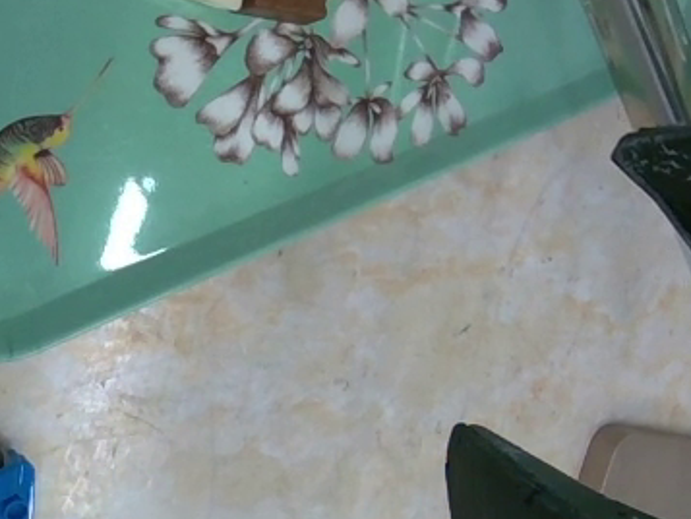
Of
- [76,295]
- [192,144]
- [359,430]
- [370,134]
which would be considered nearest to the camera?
[76,295]

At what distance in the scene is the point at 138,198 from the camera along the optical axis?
31.4 centimetres

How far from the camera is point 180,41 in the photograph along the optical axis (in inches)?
12.35

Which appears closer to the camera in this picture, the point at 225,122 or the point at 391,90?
the point at 225,122

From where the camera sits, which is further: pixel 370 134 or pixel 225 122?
pixel 370 134

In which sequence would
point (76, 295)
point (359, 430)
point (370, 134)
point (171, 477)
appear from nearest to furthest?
point (76, 295)
point (171, 477)
point (370, 134)
point (359, 430)

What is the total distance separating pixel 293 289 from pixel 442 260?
0.283 ft

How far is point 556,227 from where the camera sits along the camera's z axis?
46.5 cm

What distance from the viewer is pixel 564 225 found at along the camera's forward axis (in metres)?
0.47

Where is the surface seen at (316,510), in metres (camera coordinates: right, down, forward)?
(-0.014, 0.121, 0.399)

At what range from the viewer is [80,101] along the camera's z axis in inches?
11.56

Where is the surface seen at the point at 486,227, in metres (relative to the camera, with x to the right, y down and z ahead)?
(0.067, -0.015, 0.434)

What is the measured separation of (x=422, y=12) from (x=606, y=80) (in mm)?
122

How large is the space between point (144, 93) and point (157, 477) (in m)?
0.16

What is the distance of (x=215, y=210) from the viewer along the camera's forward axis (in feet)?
1.10

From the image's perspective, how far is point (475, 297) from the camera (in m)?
0.44

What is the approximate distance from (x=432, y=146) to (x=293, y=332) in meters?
0.11

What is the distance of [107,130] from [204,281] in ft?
0.25

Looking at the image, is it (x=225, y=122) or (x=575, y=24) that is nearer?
(x=225, y=122)

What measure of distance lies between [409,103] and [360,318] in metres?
0.10

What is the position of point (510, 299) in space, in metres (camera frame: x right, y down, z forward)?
(0.083, 0.022, 0.453)

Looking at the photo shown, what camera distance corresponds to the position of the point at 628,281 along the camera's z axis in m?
0.51

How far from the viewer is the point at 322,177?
14.32 inches
